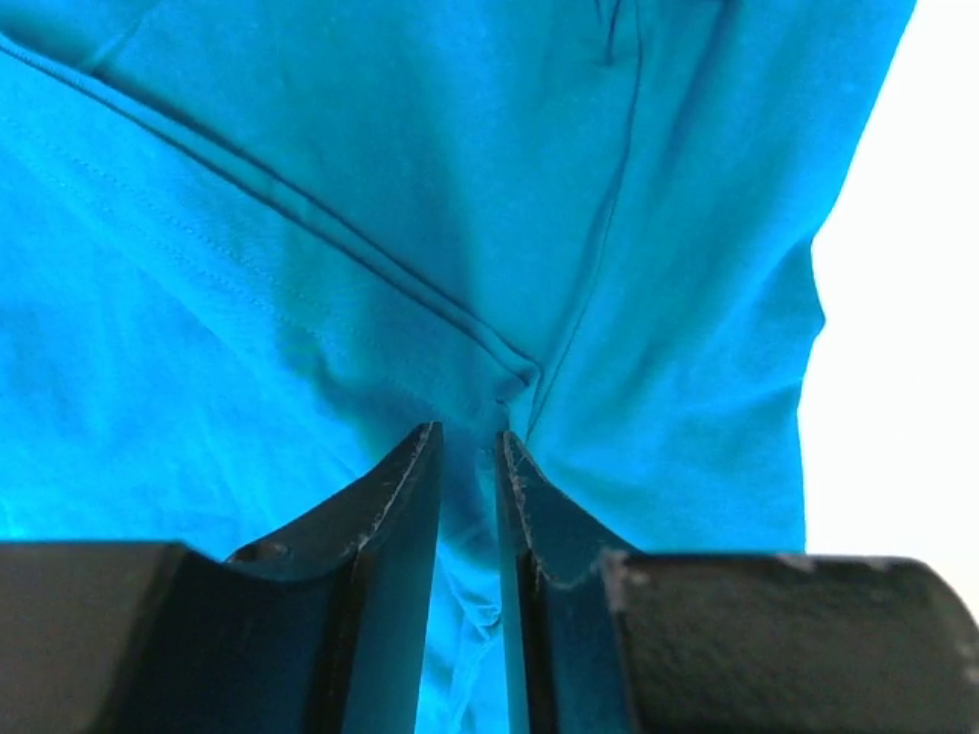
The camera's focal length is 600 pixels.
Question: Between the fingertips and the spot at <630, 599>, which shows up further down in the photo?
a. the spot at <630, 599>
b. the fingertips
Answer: a

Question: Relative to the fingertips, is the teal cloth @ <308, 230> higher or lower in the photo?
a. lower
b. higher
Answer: b

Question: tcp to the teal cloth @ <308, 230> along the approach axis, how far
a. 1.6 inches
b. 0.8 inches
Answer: a

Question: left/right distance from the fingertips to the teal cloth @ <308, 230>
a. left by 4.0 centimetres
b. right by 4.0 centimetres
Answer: a

